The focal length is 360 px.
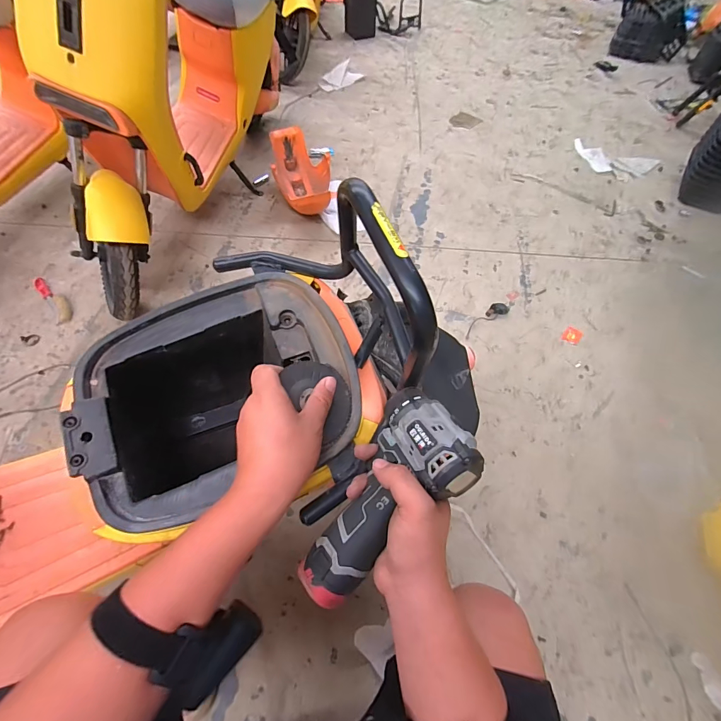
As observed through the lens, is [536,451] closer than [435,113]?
Yes

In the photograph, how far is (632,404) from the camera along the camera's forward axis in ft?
3.72

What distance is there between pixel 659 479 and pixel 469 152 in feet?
5.45

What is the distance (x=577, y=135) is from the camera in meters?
2.03

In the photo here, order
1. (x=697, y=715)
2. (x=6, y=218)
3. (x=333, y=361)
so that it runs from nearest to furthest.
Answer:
(x=333, y=361) < (x=697, y=715) < (x=6, y=218)

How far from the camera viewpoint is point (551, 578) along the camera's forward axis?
2.832ft

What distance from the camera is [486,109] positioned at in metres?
2.18

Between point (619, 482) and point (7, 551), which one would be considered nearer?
point (7, 551)

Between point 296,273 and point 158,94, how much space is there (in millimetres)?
779

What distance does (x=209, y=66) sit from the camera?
4.269ft

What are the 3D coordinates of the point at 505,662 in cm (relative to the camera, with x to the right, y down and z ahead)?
(14.0, 29.0, 34.9)

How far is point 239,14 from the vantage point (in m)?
1.22

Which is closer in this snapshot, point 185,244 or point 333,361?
point 333,361

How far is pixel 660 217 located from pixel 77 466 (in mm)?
2262

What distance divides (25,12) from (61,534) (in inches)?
41.71

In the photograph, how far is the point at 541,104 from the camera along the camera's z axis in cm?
222.2

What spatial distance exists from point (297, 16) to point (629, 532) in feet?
9.35

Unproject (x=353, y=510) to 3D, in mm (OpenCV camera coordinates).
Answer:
(-7, 139, 336)

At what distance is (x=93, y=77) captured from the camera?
800mm

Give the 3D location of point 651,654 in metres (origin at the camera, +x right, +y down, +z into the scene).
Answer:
(0.651, 0.658, 0.810)

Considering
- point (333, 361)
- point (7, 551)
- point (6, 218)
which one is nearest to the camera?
point (333, 361)

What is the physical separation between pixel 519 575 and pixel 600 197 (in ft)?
5.69

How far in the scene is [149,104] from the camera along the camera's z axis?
870 mm
